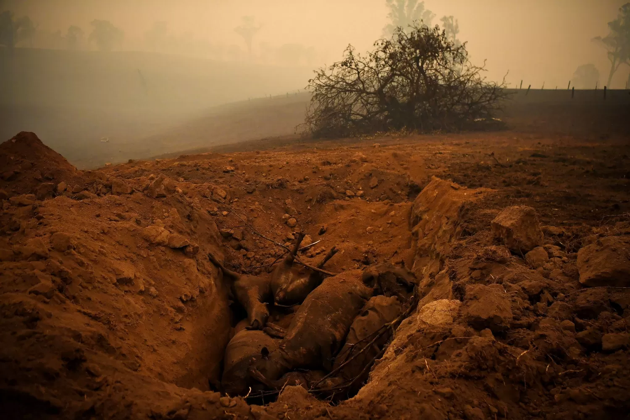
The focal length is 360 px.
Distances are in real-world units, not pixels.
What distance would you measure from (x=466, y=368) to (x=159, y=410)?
1.50 metres

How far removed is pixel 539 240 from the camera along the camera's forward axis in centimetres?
300

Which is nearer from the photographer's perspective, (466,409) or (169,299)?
(466,409)

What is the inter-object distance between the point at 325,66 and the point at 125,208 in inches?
422

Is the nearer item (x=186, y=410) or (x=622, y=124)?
(x=186, y=410)

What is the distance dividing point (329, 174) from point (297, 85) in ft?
139

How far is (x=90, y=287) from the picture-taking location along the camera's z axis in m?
2.76

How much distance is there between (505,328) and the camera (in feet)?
6.87

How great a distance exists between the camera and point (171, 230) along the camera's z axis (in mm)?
4027

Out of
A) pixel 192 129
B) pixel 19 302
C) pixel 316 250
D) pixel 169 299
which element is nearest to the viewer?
pixel 19 302

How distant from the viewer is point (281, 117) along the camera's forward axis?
74.9 feet

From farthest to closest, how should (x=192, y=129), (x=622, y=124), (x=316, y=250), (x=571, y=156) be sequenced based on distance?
(x=192, y=129)
(x=622, y=124)
(x=571, y=156)
(x=316, y=250)

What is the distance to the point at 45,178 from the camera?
3992 millimetres

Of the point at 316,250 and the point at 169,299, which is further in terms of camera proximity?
the point at 316,250

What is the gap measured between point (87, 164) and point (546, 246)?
42.8 feet

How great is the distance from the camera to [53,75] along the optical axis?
636 inches

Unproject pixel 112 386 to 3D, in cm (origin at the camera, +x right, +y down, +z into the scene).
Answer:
(-100, 88, 181)

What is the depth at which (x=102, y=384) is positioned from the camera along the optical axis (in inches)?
71.4

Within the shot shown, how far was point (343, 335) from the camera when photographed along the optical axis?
3393 millimetres

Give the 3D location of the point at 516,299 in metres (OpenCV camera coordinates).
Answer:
(1.26, 0.56, 2.29)

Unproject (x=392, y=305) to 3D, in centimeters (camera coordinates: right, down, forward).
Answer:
(75, 91, 350)

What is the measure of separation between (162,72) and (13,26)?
2219 cm

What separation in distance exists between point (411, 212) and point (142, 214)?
343 cm
